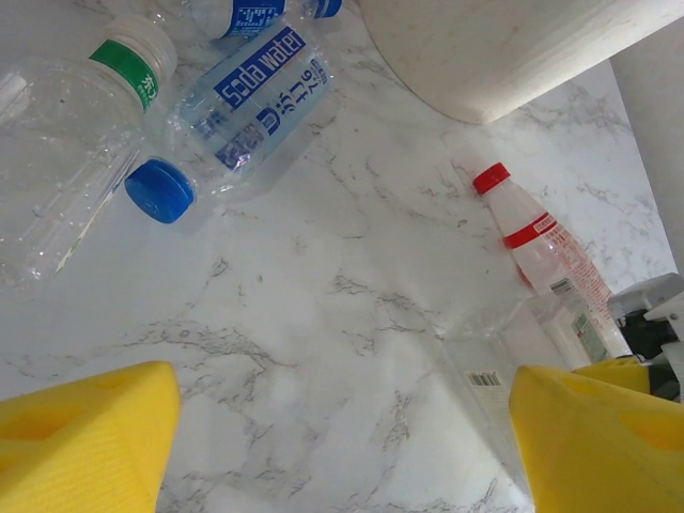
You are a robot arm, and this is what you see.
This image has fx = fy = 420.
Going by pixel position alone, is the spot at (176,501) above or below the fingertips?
The spot at (176,501) appears below the fingertips in the picture.
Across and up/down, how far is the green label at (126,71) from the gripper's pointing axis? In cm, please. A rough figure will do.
Move the gripper 12 centimeters left and 5 centimeters up.
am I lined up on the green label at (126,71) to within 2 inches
No.
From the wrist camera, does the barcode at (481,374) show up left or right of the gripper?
Right!
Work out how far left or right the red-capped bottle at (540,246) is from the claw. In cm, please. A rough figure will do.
Best guess: 17 centimeters right.
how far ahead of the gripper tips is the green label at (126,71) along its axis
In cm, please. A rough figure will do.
I'd say 16 centimeters.
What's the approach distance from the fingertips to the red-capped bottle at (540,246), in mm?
260 millimeters forward.
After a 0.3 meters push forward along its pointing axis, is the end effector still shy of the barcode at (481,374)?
No.
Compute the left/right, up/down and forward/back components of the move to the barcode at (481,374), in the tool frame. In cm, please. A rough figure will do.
In the end effector's own frame, reaching the barcode at (481,374) takes a move of 10 centimeters right, 16 centimeters down and 17 centimeters forward.
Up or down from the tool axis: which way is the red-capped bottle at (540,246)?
Shift down.
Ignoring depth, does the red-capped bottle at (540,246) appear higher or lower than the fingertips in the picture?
In the picture, the red-capped bottle at (540,246) appears higher than the fingertips.
